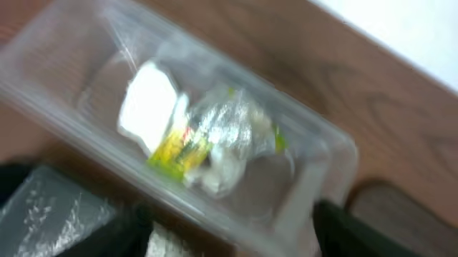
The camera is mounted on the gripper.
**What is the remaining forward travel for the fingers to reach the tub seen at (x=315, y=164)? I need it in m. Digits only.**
0.156

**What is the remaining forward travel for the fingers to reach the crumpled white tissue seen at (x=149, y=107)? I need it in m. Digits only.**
0.186

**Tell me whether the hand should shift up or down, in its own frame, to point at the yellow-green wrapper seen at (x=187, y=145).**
down

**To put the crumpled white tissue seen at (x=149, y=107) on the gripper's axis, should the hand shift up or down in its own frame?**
down

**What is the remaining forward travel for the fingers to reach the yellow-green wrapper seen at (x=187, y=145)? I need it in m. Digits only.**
0.161

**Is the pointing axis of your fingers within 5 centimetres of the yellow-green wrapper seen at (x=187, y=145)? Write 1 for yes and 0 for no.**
0

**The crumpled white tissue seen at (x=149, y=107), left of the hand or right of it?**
left

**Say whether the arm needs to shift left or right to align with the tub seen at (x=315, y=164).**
right

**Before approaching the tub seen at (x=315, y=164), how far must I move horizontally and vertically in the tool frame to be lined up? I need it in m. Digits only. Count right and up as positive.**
[0.100, -0.086]

